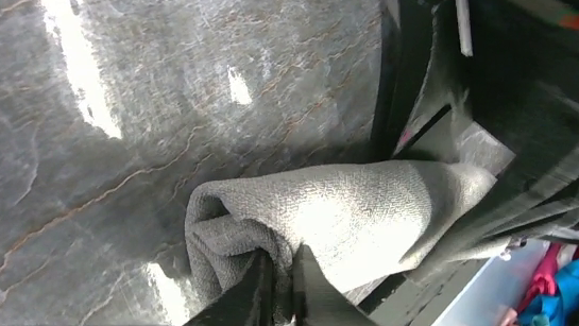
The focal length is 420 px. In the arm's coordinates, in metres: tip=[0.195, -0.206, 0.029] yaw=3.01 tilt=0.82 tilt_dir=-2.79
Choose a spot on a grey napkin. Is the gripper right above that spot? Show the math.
Grey napkin: pixel (371, 219)
Spot straight below the gripper: (239, 226)
Error right in the picture ≈ 0.037 m
Error up in the picture ≈ 0.004 m
Picture right, in the arm's axes = (cos(yaw), sin(yaw)) = (cos(3.01), sin(3.01)) = (-0.991, 0.131)
Picture up, in the arm's axes = (-sin(yaw), cos(yaw)) = (-0.131, -0.991)
Move = error right × picture right + error up × picture up = 0.037 × (-0.991, 0.131) + 0.004 × (-0.131, -0.991) = (-0.037, 0.001) m
Goal = tip + move = (0.195, -0.206) + (-0.037, 0.001) = (0.158, -0.205) m
Length of the move = √((-0.037)² + 0.001²) = 0.037 m
Lined up (within 0.02 m)? 0.037 ≥ 0.02, so no
